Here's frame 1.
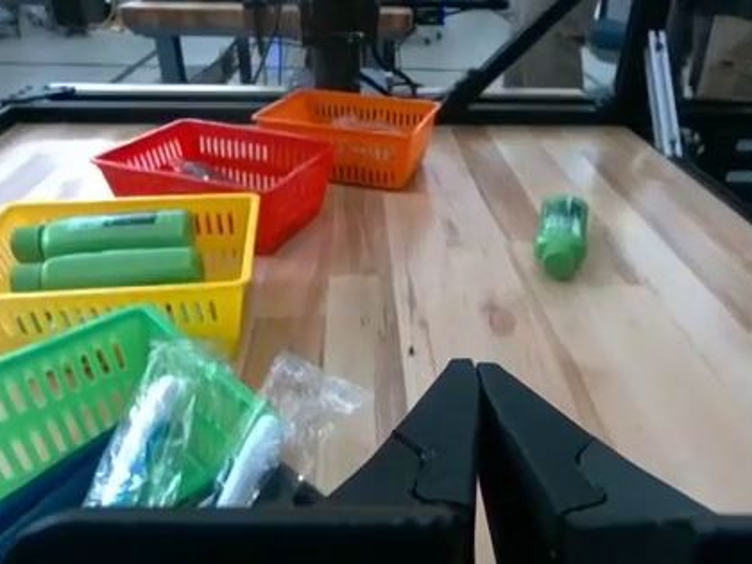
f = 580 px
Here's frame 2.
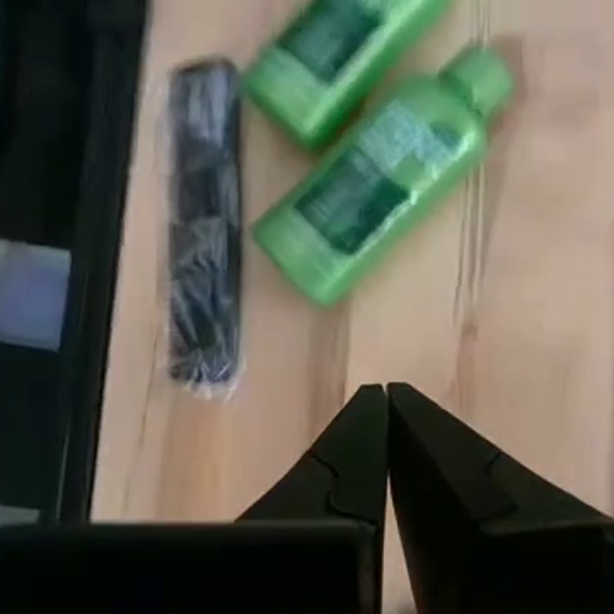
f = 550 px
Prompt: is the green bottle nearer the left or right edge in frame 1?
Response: right

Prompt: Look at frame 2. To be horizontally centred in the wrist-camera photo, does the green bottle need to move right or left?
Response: left

